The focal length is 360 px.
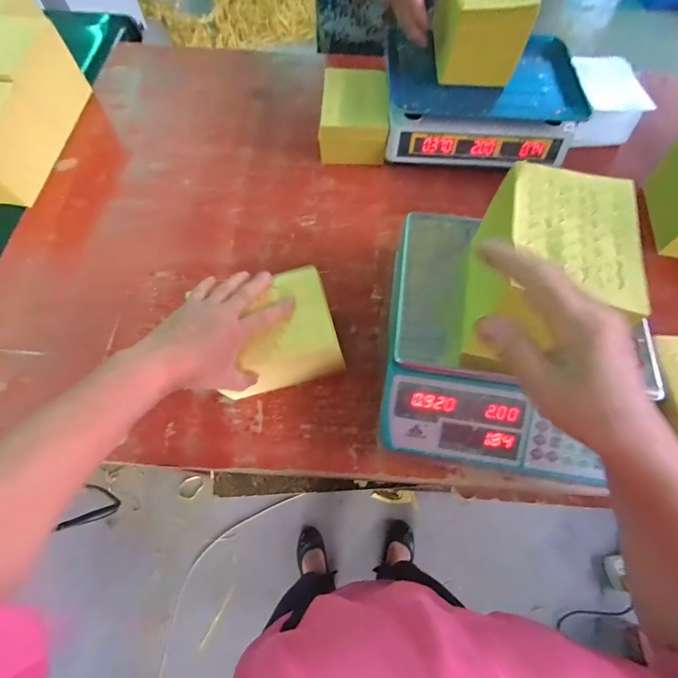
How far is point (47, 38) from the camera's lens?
636 mm

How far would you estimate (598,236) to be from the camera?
340 millimetres

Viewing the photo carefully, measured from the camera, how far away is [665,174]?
1.954ft

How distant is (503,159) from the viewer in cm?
62.7

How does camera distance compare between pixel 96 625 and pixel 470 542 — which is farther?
pixel 470 542

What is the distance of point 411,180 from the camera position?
0.669 m

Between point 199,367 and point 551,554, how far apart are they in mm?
1277

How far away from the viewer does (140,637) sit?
94.0cm

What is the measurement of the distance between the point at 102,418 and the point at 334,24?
0.990 metres

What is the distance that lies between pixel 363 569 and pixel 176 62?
1.418 metres

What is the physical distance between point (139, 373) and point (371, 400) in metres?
0.286

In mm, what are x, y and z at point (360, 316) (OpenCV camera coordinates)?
(33, -35, 550)

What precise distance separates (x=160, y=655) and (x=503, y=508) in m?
1.087

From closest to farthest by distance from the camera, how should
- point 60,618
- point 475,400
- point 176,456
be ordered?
point 475,400
point 176,456
point 60,618

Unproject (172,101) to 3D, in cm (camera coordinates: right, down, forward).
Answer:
(-35.5, -50.6, 76.4)

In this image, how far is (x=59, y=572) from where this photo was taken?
0.901m

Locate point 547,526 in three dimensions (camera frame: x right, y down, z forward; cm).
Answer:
(66.4, 59.7, 114.1)

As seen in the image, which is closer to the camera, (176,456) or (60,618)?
(176,456)

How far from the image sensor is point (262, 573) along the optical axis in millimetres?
1146

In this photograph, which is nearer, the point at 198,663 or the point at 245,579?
the point at 198,663

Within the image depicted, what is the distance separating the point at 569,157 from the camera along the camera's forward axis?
0.756m

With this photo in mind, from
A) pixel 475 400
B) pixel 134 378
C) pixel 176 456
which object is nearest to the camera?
pixel 134 378

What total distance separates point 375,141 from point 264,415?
0.501 m
